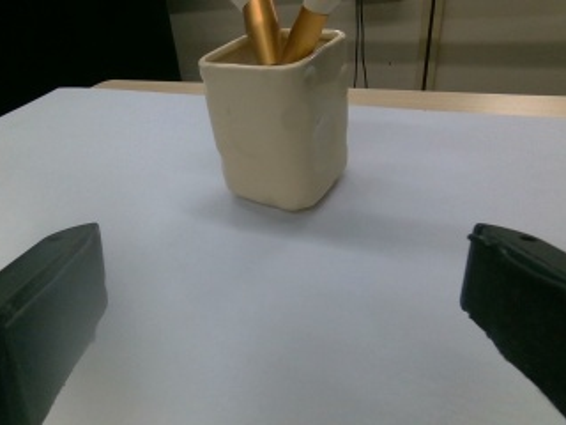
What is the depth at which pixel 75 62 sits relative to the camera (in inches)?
42.14

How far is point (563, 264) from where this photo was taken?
0.248 feet

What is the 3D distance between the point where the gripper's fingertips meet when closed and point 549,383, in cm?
6.8

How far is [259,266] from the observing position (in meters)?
0.246

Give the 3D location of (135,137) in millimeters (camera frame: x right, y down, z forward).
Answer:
(-171, -87, 430)

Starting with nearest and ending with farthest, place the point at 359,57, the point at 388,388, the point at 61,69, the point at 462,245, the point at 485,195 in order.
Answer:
1. the point at 388,388
2. the point at 462,245
3. the point at 485,195
4. the point at 61,69
5. the point at 359,57

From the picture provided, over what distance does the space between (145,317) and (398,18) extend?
4.620ft

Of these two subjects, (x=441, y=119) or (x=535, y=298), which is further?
(x=441, y=119)

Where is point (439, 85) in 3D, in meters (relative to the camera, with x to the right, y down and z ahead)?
(0.557, -0.454, 1.427)

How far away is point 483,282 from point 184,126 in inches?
15.64

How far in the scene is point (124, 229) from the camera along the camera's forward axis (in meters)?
0.292

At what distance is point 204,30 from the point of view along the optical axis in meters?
1.595

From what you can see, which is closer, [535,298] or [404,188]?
[535,298]

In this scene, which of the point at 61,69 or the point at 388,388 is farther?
the point at 61,69

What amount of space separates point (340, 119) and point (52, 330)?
24.2cm

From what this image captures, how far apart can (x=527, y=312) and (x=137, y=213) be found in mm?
284

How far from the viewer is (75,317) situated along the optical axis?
73 mm

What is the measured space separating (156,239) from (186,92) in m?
0.383

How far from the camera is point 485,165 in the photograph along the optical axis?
309mm

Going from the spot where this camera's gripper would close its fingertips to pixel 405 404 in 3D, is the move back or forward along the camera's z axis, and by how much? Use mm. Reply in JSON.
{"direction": "forward", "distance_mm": 58}

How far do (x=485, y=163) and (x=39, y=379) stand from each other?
324 millimetres

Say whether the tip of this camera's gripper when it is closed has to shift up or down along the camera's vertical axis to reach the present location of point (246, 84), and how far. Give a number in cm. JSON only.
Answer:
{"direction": "up", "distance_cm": 8.4}

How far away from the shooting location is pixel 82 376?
0.193 m

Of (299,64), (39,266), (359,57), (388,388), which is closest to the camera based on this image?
(39,266)

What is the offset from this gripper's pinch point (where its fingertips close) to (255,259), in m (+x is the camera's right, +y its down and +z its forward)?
(-0.017, 0.024, 0.139)

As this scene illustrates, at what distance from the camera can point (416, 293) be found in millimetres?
218

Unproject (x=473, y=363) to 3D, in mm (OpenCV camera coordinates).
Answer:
(86, 69, 182)
